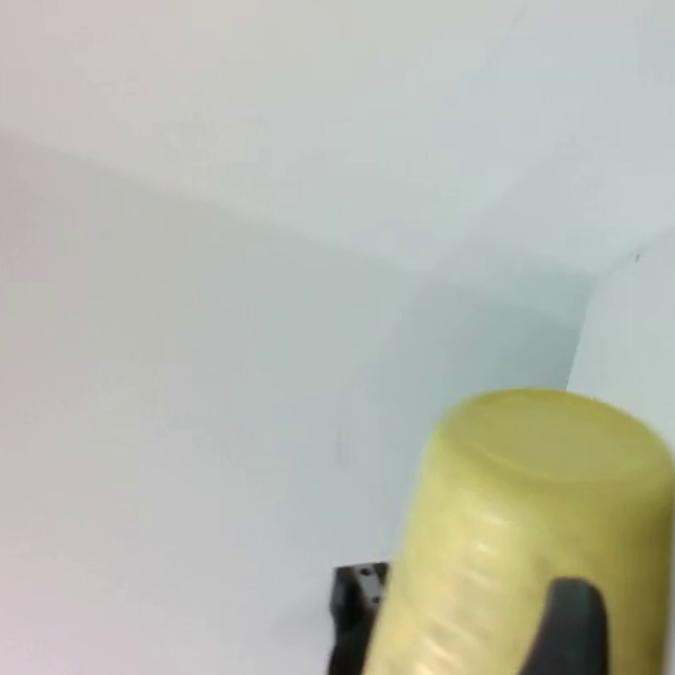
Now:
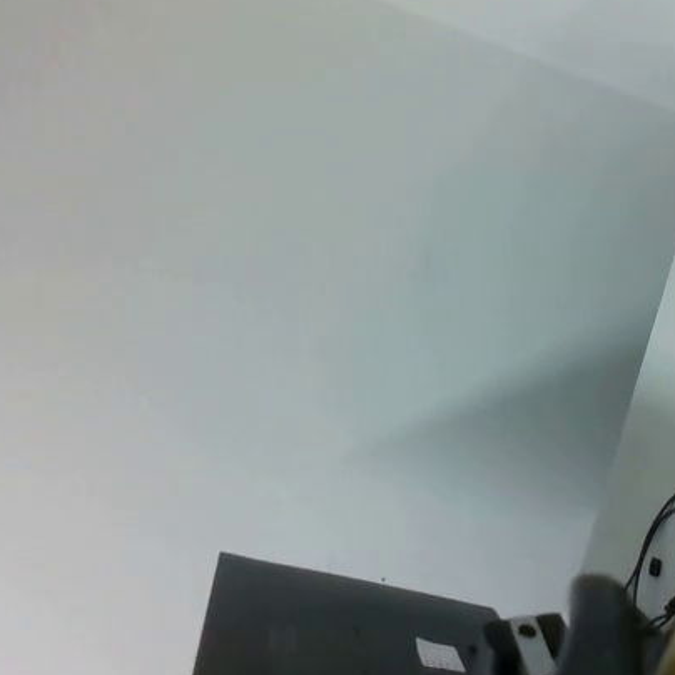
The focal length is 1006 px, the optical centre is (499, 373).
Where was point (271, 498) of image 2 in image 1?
[178, 661]
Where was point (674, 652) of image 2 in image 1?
on the gripper
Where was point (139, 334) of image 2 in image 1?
[62, 505]
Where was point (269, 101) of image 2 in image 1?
[192, 300]
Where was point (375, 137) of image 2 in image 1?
[285, 331]
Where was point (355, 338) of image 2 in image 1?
[262, 506]
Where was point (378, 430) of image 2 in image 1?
[282, 593]
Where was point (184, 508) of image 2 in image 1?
[94, 672]
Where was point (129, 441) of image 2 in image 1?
[45, 607]
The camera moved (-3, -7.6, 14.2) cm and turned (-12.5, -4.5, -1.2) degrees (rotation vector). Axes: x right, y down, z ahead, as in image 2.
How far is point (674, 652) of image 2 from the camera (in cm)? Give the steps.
Match in image 1: it moves with the camera, so can't triangulate
Depth by eye ≈ 9.5 cm
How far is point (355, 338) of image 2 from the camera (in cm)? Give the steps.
Match in image 1: (262, 506)
Lens distortion: small
Without the rotation = (262, 506) rotated by (12.5, 4.5, 1.2) degrees = (345, 281)
Shift in y = 281 - 338 = -57 px
Pixels from centre = 281 - 373 = -92 px
Depth = (focal length · move down - pixels from centre · move ahead) / shift = (1006 · (-7.6) - (-92) · 14.2) / (-57) = (-7645.6 - (-1306.4)) / (-57) = -6339.2 / (-57) = 111.2 cm
